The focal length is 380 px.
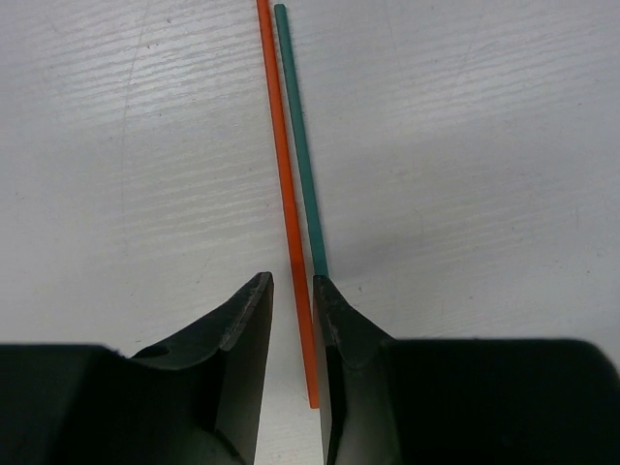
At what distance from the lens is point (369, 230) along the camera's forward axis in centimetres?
16.4

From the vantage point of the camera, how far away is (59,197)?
0.527ft

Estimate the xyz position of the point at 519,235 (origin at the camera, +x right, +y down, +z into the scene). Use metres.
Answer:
(0.093, -0.001, 0.164)

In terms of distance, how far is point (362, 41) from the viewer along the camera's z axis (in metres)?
0.14

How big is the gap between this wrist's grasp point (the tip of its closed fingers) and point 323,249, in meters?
0.02

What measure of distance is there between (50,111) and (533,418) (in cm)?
18.3

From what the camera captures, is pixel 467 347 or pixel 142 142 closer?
pixel 467 347

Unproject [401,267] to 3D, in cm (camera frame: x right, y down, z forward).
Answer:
(4.2, 1.3, 16.9)

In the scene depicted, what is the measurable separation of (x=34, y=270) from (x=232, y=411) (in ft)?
0.44

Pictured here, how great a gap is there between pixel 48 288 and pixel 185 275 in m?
0.07

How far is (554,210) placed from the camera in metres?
0.16

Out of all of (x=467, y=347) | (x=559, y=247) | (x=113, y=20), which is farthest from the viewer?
(x=559, y=247)

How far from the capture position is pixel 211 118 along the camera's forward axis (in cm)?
15.1

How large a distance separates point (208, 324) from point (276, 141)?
0.09 m

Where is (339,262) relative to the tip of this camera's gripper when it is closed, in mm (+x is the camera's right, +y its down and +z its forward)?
(20, -6, 19)

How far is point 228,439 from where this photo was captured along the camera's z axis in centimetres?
8.8

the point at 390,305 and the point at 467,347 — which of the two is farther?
the point at 390,305

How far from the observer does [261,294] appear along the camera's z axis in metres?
0.13

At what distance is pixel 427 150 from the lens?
154mm

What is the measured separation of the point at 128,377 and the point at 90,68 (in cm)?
14.6

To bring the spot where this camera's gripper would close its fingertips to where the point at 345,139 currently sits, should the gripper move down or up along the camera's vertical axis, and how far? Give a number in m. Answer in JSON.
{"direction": "up", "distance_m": 0.057}

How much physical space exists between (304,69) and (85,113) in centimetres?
8.9

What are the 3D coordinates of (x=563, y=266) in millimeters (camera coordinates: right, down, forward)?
(115, 13, 168)

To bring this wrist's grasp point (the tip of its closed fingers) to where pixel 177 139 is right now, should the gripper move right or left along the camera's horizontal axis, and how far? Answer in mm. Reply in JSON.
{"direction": "left", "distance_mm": 47}

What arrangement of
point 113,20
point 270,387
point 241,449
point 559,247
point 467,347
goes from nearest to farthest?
point 467,347, point 241,449, point 113,20, point 559,247, point 270,387

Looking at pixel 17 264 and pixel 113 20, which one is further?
pixel 17 264

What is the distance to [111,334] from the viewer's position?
180 millimetres
